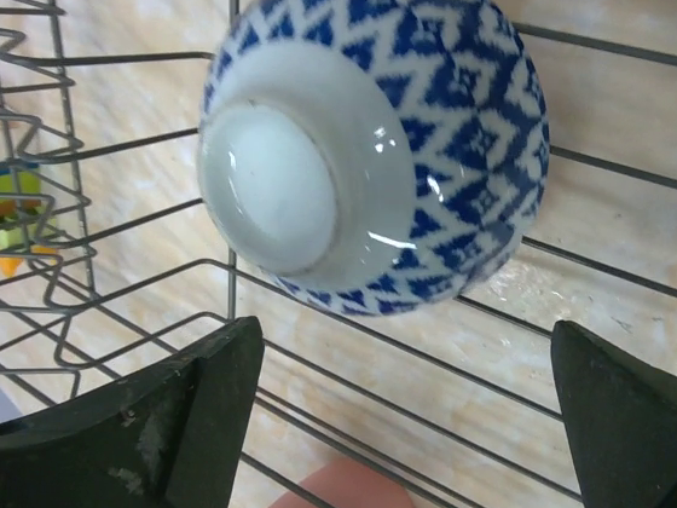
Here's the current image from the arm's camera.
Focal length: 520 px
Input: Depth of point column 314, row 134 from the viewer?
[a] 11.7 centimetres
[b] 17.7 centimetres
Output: [a] 11.7 centimetres
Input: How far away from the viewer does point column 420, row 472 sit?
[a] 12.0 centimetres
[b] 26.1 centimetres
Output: [b] 26.1 centimetres
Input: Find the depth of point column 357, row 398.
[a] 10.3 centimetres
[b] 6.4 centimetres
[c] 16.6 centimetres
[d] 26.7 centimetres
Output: [d] 26.7 centimetres
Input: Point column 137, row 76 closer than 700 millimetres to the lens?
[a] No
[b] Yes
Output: [b] Yes
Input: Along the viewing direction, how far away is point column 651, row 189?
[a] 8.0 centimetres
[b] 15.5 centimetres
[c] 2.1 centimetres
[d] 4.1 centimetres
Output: [b] 15.5 centimetres
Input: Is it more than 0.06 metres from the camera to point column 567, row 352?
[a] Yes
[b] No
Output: [a] Yes
